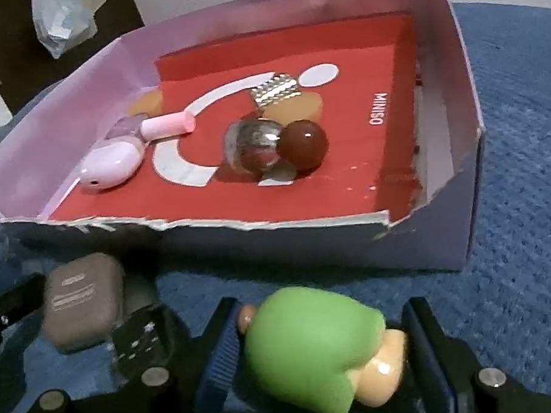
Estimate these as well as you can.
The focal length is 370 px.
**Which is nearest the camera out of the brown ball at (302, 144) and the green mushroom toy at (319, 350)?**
the green mushroom toy

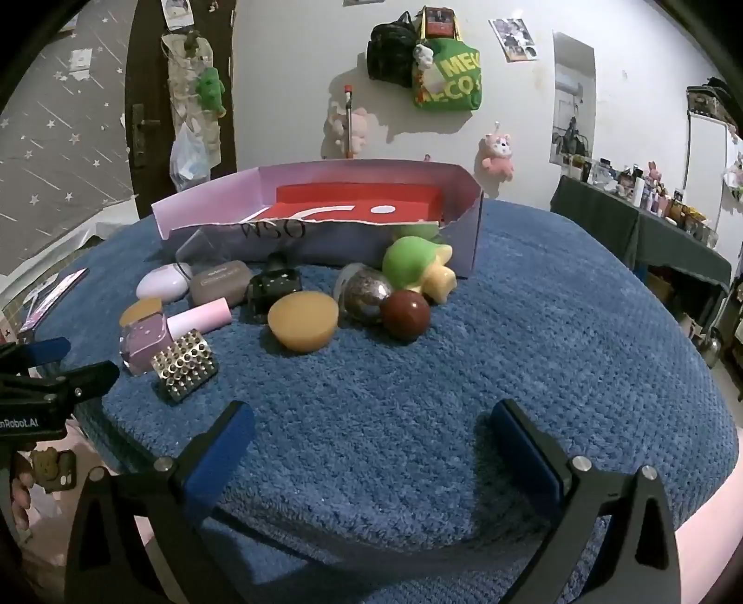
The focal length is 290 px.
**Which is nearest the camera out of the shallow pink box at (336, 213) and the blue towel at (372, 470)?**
the blue towel

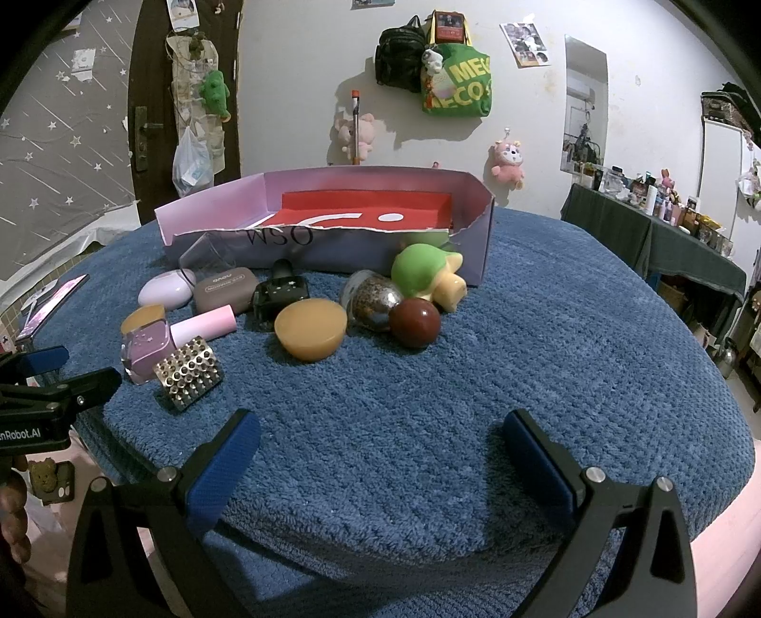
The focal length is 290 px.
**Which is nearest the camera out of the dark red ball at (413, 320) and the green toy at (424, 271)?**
the dark red ball

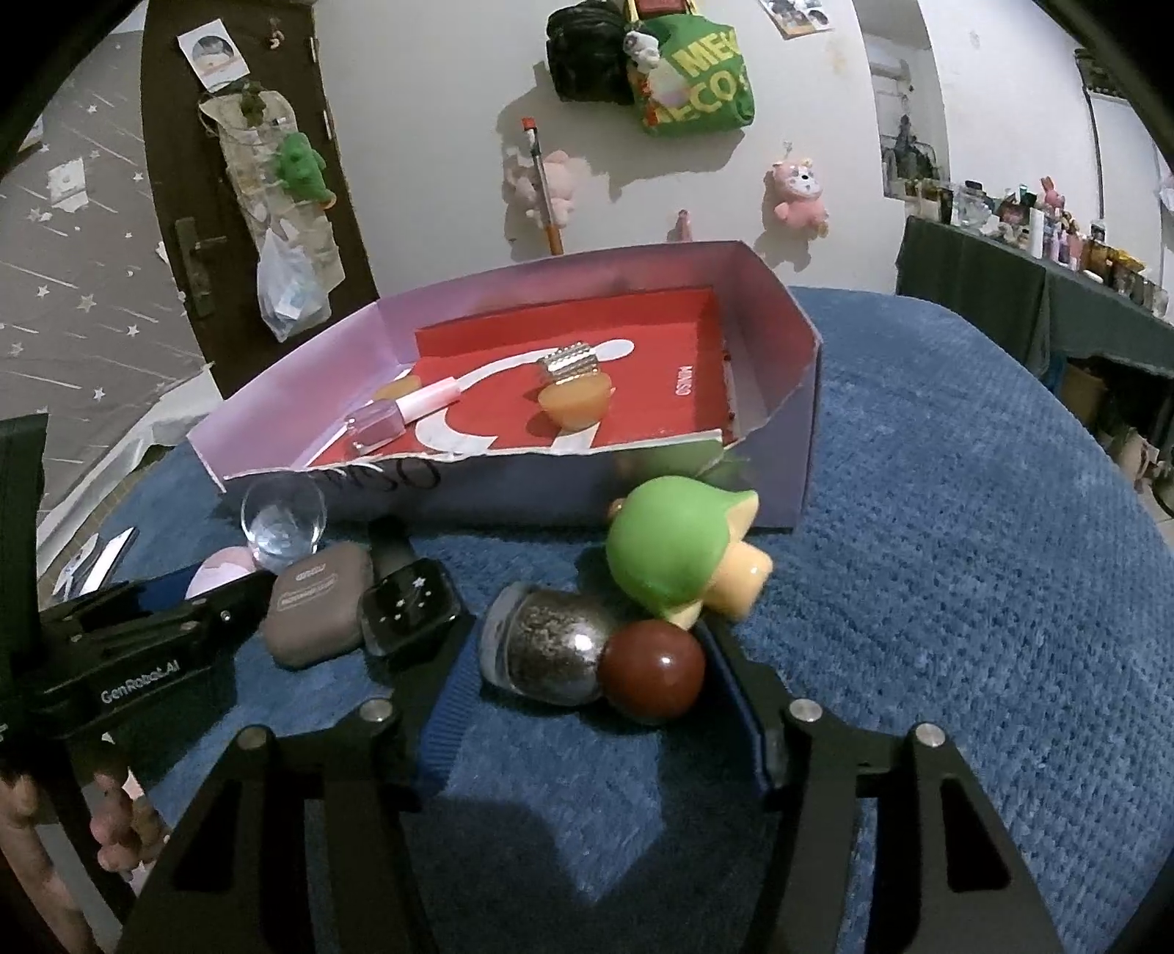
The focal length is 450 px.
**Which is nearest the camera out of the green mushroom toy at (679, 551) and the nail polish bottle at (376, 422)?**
the green mushroom toy

